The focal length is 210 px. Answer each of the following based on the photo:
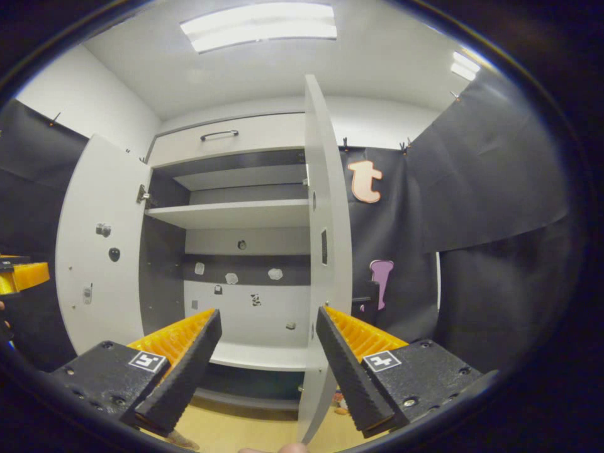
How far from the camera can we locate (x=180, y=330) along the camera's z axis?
92 mm

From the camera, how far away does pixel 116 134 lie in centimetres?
102.1

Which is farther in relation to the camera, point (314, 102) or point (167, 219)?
point (167, 219)

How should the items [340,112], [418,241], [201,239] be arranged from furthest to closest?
[340,112] → [418,241] → [201,239]

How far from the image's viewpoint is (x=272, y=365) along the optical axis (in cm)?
35.9

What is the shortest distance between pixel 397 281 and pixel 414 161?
2.352 ft

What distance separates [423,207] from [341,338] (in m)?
1.01

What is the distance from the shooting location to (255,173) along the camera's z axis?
1.906ft

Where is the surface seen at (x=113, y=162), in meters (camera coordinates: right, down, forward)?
(-0.434, -0.183, 0.292)

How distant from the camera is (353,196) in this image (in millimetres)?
945

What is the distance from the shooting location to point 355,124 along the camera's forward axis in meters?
1.53

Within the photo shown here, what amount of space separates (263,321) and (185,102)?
2.45 meters

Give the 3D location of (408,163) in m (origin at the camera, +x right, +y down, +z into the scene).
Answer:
(0.632, -0.406, 0.992)

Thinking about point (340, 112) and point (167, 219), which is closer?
point (167, 219)

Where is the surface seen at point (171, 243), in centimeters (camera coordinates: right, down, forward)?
(-39.5, 5.7, 51.5)

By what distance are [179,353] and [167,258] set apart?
1.755ft

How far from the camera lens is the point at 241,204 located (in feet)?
1.40

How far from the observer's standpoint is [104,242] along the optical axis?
0.27 meters

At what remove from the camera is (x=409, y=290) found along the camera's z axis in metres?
0.82

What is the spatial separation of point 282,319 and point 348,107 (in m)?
2.02

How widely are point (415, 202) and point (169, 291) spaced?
3.761ft

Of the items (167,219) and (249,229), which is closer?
(167,219)

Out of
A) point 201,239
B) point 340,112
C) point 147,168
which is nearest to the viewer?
point 147,168
